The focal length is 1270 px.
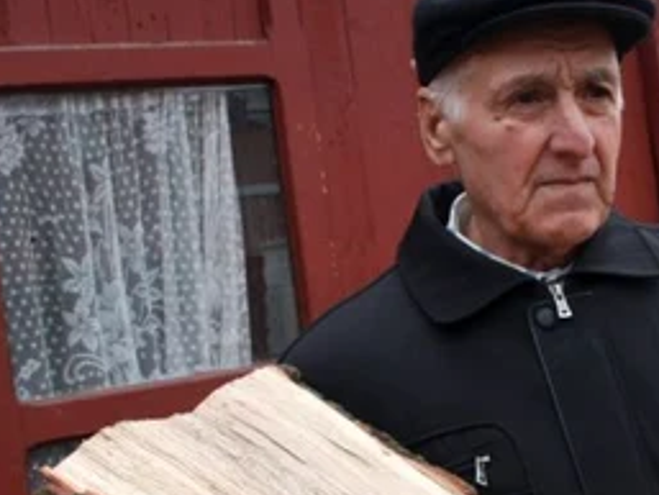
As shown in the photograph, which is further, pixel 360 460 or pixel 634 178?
pixel 634 178

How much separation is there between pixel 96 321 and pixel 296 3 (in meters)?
0.89

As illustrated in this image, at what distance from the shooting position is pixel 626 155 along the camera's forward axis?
3.49 metres

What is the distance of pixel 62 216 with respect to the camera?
287 centimetres

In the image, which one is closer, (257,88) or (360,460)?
(360,460)

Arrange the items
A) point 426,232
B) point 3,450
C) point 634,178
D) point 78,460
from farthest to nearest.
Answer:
point 634,178
point 3,450
point 426,232
point 78,460

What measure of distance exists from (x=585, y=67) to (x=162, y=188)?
60.2 inches

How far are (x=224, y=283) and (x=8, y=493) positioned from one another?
2.17ft

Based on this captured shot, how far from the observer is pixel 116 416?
2.81 m

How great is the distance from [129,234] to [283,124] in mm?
440

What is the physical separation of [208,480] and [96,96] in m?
1.72

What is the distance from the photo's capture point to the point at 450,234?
1.65 m

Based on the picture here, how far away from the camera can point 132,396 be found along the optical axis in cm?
282

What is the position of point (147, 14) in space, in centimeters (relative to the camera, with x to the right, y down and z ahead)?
(-39, -51, 298)

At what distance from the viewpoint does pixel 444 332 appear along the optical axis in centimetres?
159

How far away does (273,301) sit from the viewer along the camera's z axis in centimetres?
303

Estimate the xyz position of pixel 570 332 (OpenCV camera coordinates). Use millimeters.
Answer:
(298, 104, 1556)

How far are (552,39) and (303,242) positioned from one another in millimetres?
1482

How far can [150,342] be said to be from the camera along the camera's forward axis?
114 inches

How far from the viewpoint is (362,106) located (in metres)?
3.14

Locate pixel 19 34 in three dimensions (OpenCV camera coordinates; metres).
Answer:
(-0.64, -0.44, 2.85)

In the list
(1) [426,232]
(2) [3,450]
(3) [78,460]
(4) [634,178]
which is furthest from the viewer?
(4) [634,178]

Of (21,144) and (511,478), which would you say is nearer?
(511,478)
